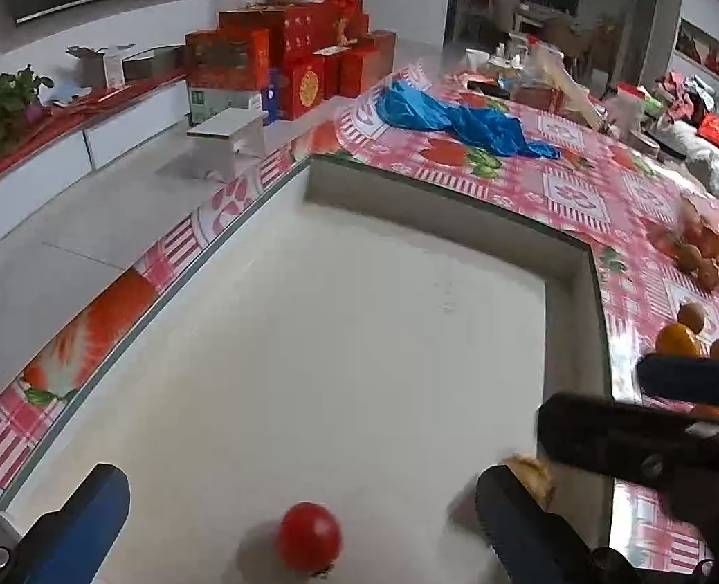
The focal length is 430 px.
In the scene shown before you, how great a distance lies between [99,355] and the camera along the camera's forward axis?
174 millimetres

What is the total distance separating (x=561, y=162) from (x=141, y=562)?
559 mm

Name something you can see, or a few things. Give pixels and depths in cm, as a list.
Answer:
- red tomato (308, 535): 12.1 cm
- large white tray (571, 281): 27.6 cm

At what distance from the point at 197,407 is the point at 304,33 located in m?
2.209

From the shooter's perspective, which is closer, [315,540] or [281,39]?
[315,540]

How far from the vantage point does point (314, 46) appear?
2.066 metres

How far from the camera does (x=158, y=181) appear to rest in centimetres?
142.1

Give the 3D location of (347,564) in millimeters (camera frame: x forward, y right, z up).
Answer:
(135, -2, -100)

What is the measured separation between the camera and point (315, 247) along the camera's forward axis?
27.3 centimetres

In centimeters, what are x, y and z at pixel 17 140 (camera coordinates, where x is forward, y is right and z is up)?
(105.2, -113.1, 57.7)

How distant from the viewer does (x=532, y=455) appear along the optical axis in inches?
7.07

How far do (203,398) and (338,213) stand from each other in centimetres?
17.1

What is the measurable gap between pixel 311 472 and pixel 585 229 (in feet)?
1.086

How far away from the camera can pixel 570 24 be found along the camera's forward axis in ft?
11.679

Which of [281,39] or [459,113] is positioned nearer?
[459,113]

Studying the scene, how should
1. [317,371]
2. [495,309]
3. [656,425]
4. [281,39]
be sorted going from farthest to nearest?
1. [281,39]
2. [495,309]
3. [317,371]
4. [656,425]

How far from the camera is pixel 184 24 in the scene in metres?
1.840

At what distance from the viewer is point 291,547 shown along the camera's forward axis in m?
0.121
